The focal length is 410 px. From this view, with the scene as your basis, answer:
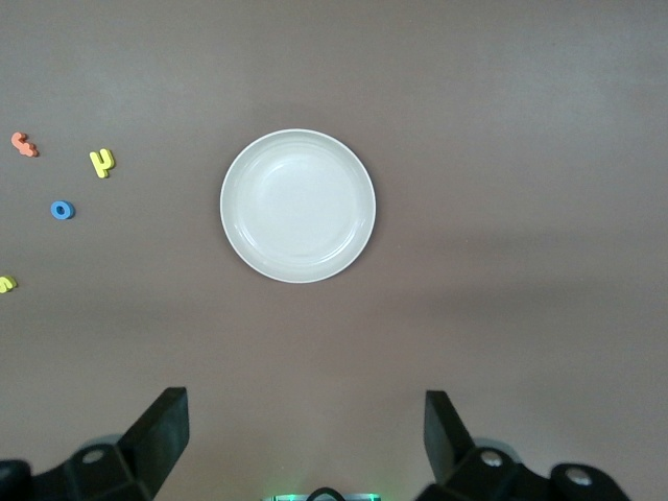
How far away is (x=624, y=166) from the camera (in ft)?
1.744

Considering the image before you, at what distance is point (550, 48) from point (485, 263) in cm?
28.2

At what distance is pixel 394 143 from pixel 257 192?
189mm

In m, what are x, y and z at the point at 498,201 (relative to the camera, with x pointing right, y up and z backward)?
(0.217, 0.068, -0.541)

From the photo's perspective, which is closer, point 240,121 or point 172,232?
point 240,121

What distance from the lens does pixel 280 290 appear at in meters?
0.568

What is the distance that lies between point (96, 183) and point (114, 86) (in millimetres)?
126

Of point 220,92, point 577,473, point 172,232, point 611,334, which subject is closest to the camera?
point 577,473

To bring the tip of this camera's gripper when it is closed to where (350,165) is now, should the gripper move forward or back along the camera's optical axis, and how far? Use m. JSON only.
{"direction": "forward", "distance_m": 0.351}

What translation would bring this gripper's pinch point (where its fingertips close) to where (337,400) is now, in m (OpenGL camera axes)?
(0.012, -0.165, -0.447)

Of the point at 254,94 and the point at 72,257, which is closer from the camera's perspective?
the point at 254,94

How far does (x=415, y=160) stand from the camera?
20.77 inches

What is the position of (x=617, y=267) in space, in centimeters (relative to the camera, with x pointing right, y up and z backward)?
(39.6, -2.2, -56.5)

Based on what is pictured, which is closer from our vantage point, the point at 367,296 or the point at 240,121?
the point at 240,121

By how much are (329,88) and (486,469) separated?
1.587 feet

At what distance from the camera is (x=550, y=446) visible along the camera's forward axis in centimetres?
63.4

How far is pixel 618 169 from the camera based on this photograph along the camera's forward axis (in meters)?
0.533

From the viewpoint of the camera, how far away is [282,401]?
0.611m

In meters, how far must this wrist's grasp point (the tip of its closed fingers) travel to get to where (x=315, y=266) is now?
0.388

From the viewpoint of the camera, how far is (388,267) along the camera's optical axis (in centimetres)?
56.1

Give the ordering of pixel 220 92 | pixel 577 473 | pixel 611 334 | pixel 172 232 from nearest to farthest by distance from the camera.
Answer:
pixel 577 473, pixel 220 92, pixel 172 232, pixel 611 334

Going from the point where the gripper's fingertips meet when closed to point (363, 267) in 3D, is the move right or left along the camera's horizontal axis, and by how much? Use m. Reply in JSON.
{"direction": "right", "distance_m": 0.048}

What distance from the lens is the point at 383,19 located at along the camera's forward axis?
486 mm

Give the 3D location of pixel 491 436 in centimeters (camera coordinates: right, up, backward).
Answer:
(24.2, -29.0, -62.9)

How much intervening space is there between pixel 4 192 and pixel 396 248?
0.528 meters

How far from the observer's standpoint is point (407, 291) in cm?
57.0

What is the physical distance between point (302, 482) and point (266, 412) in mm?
140
